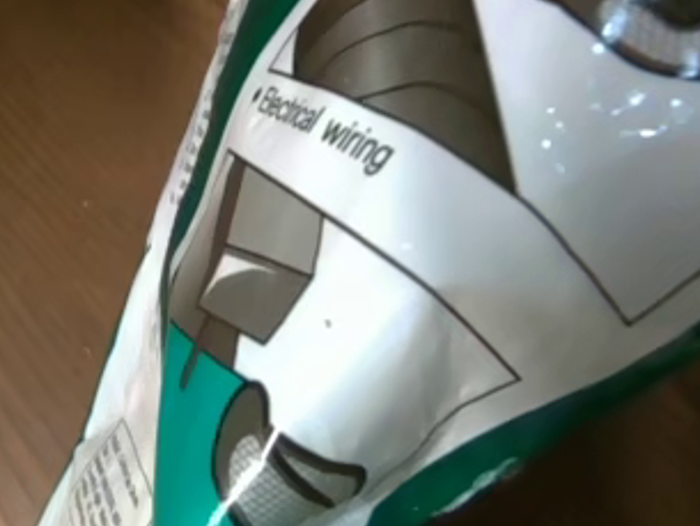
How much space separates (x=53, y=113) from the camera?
284 millimetres

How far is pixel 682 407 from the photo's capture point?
0.804ft

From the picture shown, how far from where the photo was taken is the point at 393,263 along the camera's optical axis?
0.068 metres

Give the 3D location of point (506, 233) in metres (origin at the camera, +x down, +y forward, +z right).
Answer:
(-0.002, 0.067, 0.013)

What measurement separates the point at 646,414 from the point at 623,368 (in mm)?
190

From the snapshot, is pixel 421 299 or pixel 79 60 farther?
pixel 79 60

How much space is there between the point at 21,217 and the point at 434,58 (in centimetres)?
23.3

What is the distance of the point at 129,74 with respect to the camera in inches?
11.59

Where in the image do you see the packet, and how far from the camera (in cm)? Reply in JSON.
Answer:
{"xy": [400, 253], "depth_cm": 6.8}

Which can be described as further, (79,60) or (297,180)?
(79,60)

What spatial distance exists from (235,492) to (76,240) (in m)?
0.216

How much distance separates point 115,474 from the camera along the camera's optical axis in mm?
90

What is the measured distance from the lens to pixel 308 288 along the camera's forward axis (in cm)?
7.0

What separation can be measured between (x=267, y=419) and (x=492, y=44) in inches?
1.48

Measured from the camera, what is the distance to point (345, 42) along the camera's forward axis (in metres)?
0.073

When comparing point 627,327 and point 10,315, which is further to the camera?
point 10,315

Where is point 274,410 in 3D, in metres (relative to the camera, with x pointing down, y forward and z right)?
(0.013, 0.067, -0.007)

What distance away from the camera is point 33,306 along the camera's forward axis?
247mm
